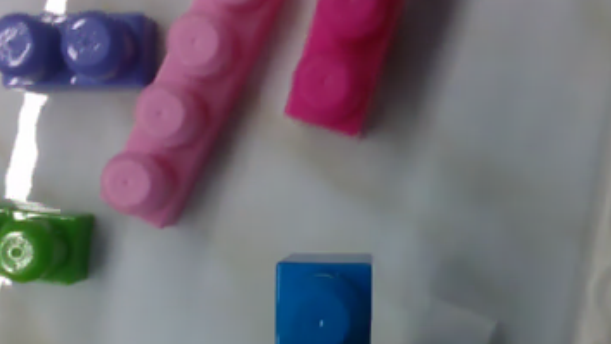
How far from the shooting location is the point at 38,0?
369 millimetres

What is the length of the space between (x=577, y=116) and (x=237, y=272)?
6.57 inches

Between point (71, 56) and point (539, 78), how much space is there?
7.81 inches

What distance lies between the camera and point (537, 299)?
0.342m

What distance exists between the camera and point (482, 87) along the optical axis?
0.343 m

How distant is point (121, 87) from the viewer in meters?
0.348

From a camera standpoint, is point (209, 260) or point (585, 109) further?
point (209, 260)

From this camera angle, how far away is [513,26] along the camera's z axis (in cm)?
34.1

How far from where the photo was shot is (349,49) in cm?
30.4

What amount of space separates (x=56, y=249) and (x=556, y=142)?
222 mm

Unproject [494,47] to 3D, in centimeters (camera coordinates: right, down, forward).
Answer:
(8.3, -5.4, 34.2)

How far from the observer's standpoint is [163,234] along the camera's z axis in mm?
364

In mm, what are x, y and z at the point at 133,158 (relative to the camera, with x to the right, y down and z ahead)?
(-71, -6, 326)

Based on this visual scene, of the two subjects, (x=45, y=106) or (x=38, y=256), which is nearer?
(x=38, y=256)

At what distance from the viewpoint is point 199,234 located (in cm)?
36.1

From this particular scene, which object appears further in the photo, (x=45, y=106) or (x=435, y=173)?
(x=45, y=106)

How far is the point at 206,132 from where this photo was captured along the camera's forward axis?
34.2cm

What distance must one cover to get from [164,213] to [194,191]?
23 millimetres

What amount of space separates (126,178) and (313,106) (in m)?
0.087

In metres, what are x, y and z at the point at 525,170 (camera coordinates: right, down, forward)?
(0.097, -0.001, 0.341)

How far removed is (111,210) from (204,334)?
72 mm
